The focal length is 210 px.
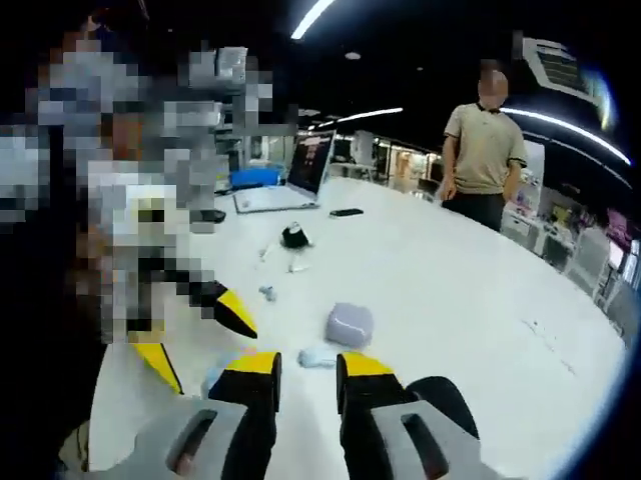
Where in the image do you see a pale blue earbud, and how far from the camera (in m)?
(315, 357), 0.183 m

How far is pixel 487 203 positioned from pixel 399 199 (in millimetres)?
472

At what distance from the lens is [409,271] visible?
0.34 meters

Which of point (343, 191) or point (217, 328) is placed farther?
point (343, 191)

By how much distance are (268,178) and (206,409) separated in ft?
3.85

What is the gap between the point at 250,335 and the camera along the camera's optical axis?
0.558ft

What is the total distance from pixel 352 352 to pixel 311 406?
0.233 ft

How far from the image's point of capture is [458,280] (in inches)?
12.36

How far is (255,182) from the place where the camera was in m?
1.09

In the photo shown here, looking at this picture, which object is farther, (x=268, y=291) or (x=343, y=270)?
(x=343, y=270)

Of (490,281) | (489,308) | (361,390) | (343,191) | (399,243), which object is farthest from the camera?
(343,191)

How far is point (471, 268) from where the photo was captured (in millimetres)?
358

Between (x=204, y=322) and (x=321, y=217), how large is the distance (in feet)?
1.44

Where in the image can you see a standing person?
(484, 150)

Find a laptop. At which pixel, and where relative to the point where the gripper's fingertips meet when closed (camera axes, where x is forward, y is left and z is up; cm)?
(288,187), offset (75.9, 11.5, 34.2)

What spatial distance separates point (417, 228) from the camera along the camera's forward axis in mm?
563

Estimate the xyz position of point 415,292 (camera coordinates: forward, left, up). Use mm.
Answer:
(283, -152, -59)

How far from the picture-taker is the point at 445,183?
87.0 centimetres

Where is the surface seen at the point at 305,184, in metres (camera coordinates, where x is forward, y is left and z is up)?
(0.725, 0.024, 0.245)

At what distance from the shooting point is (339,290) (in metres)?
0.28
